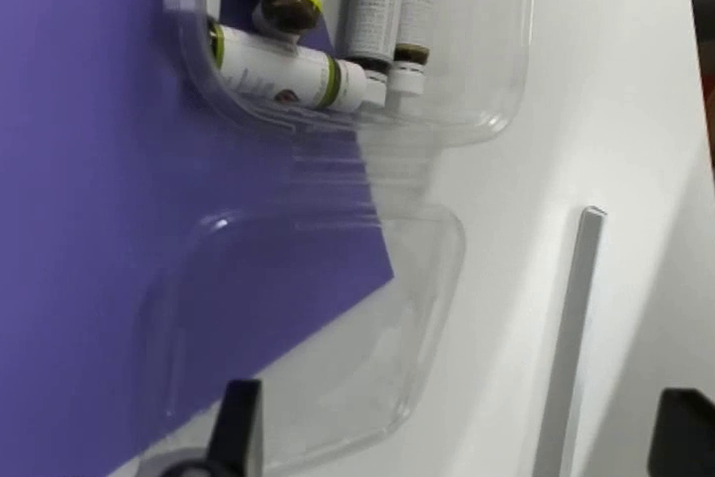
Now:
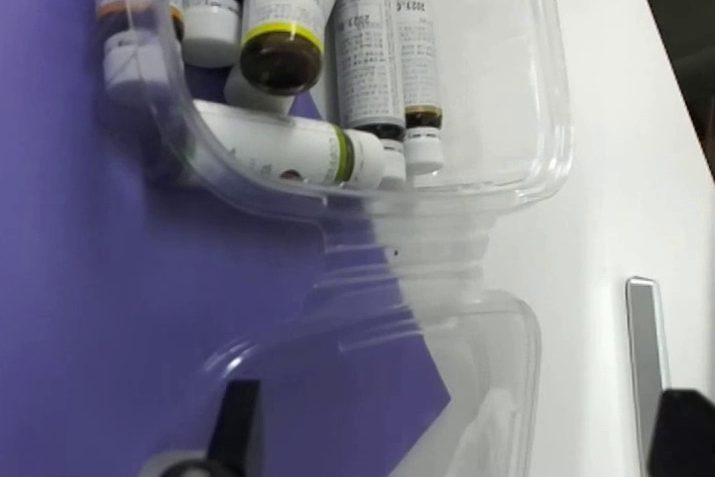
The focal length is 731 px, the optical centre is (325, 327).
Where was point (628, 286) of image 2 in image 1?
[583, 211]
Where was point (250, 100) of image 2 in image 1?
[267, 30]
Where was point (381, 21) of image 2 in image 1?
out of view
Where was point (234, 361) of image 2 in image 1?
[219, 223]
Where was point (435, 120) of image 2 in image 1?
[421, 58]
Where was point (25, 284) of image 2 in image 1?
[87, 145]
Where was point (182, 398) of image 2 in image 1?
[183, 240]
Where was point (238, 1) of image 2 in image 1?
out of view
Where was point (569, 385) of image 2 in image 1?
[503, 285]
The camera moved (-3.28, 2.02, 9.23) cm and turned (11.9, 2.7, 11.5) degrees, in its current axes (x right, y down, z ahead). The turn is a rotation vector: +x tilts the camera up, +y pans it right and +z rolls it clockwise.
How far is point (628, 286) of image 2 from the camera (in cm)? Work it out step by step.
Same point in image 1: (583, 211)
Lens distortion: small
With the camera's turn undone = (583, 211) rotated by (-11.9, -2.7, -11.5) degrees = (529, 319)
Parallax in x = 529 - 628 = -99 px
Pixels from centre = 529 - 325 = 204 px
Depth = (focal length · move right - pixels from centre · move ahead) / parallax = (731 · (-3.28) - 204 · 9.23) / (-99) = (-2397.68 - 1882.92) / (-99) = -4280.6 / (-99) = 43.2 cm
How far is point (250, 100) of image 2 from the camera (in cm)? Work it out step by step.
Same point in image 1: (267, 30)
Lens distortion: small
With the camera's turn undone = (267, 30) rotated by (-11.9, -2.7, -11.5) degrees = (196, 213)
Parallax in y = 213 - 100 = 113 px
Pixels from centre = 213 - 327 = -114 px
Depth = (focal length · move down - pixels from centre · move ahead) / parallax = (731 · 2.02 - (-114) · 9.23) / 113 = (1476.62 - (-1052.22)) / 113 = 2528.84 / 113 = 22.4 cm
